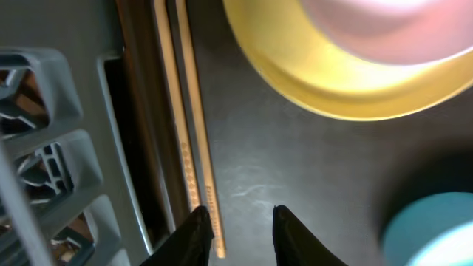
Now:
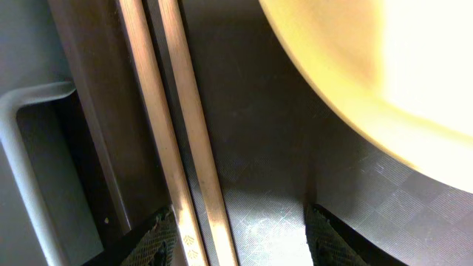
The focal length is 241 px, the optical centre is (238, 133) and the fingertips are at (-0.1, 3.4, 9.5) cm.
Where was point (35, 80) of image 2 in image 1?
[107, 49]
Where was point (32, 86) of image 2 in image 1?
[106, 53]
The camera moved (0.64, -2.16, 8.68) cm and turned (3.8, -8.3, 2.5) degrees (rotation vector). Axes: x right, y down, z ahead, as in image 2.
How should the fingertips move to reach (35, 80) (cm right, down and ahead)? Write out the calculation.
Match in image 1: (107, 49)
Lens distortion: small
Without the rotation = (107, 49) rotated by (-3.8, 8.3, -2.5) degrees = (148, 76)
Parallax in x = 148 - 35 = 113 px
Pixels from centre = 148 - 238 = -90 px
Depth = (focal length * move right - pixels from centre * move ahead) / parallax = (241 * 0.64 - (-90) * 8.68) / 113 = (154.24 - (-781.2)) / 113 = 935.44 / 113 = 8.3 cm
Right of the camera = (x - centre x) * depth / focal length = (35 - 238) * 8.3 / 241 = -7.0 cm
Down from the camera = (y - centre y) * depth / focal length = (80 - 133) * 8.3 / 241 = -1.8 cm
From the fingertips = (right, down, depth) - fingertips = (-7.0, -1.8, 8.3) - (-0.1, 3.4, 9.5) = (-6.9, -5.2, -1.2) cm
Between the fingers? no
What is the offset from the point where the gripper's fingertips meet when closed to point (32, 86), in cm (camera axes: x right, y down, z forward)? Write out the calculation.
Match in image 1: (106, 53)
Lens distortion: small
Without the rotation = (106, 53) rotated by (-3.8, 8.3, -2.5) degrees = (148, 80)
Parallax in x = 148 - 32 = 116 px
Pixels from centre = 148 - 238 = -90 px
Depth = (focal length * move right - pixels from centre * move ahead) / parallax = (241 * 0.64 - (-90) * 8.68) / 116 = (154.24 - (-781.2)) / 116 = 935.44 / 116 = 8.1 cm
Right of the camera = (x - centre x) * depth / focal length = (32 - 238) * 8.1 / 241 = -6.9 cm
Down from the camera = (y - centre y) * depth / focal length = (86 - 133) * 8.1 / 241 = -1.6 cm
From the fingertips = (right, down, depth) - fingertips = (-6.9, -1.6, 8.1) - (-0.1, 3.4, 9.5) = (-6.8, -5.0, -1.4) cm
Between the fingers? no
